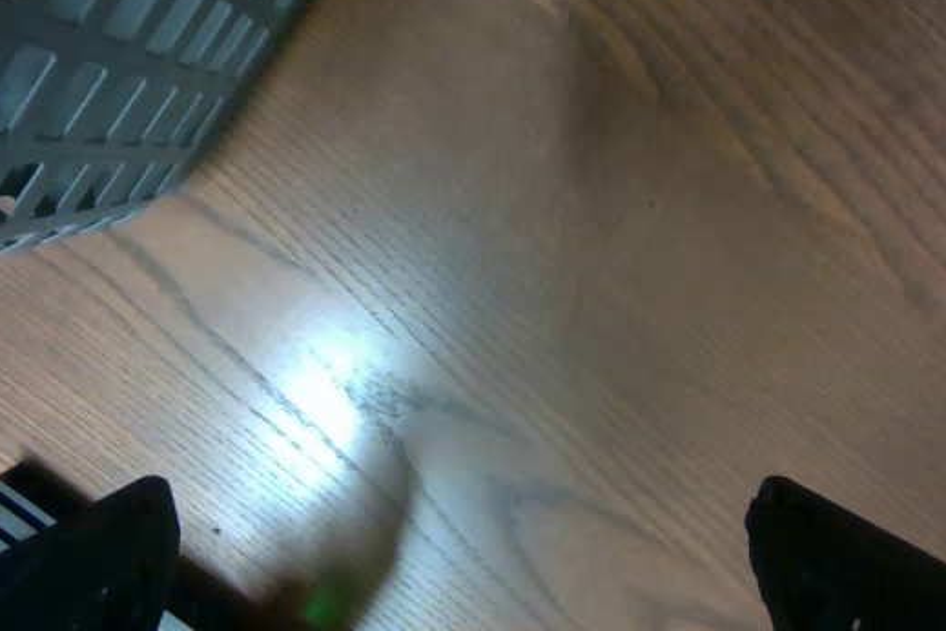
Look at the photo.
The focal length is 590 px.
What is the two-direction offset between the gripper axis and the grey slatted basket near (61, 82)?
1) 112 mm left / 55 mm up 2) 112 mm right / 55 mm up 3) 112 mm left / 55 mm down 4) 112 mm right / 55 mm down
1)
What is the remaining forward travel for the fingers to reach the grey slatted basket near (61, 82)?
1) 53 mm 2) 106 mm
2)
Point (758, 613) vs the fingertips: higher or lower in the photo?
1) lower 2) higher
1)
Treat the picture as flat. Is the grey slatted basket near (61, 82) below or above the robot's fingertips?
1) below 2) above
2)
